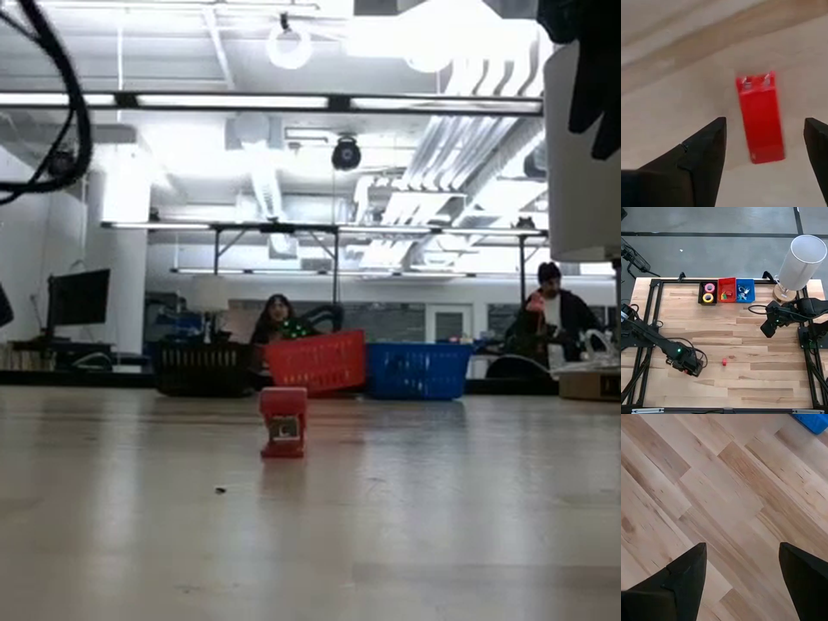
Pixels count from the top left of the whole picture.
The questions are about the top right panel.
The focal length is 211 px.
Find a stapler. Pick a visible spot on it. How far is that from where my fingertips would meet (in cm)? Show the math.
Where the fingertips would meet: pixel (765, 128), depth ≈ 11.0 cm
Stapler: pixel (760, 117), depth ≈ 9.5 cm
Ahead = object depth − fingertip depth = 9.5 − 11.0 = -1.5 cm
Right of the fingertips ≈ -0.3 cm
Down from the fingertips ≈ -0.7 cm
Total distance = √(ahead² + right² + down²) = √((-1.5)² + (-0.3)² + (-0.7)²) = 1.7 cm
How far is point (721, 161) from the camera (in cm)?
9.2
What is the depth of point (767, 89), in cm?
9.1
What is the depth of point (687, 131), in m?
0.117
